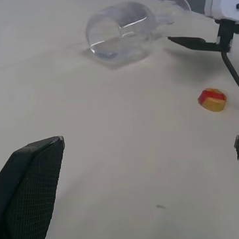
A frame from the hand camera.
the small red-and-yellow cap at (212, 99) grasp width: 1.1 in
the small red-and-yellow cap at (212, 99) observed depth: 11.3 in
